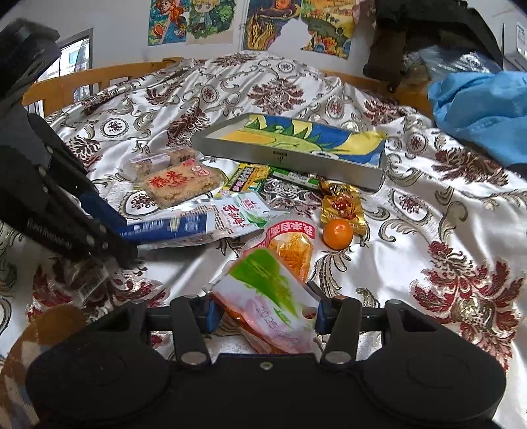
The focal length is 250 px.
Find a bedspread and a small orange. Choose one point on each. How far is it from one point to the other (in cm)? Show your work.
Bedspread: at (444, 231), depth ≈ 27.8 cm
Small orange: at (337, 233), depth ≈ 25.8 cm
Gap in the image plane ≈ 17.1 cm
Depth gap = 27.8 − 25.8 = 2.0 cm
Straight-line distance = √(gap in the image plane² + depth gap²) = √(17.1² + 2.0²) = 17.2 cm
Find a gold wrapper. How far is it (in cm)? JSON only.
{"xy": [342, 204], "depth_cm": 31.3}
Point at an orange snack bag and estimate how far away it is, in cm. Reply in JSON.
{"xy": [293, 250], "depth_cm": 16.2}
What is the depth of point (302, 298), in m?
0.12
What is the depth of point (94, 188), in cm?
18.7
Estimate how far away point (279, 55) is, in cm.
100.5
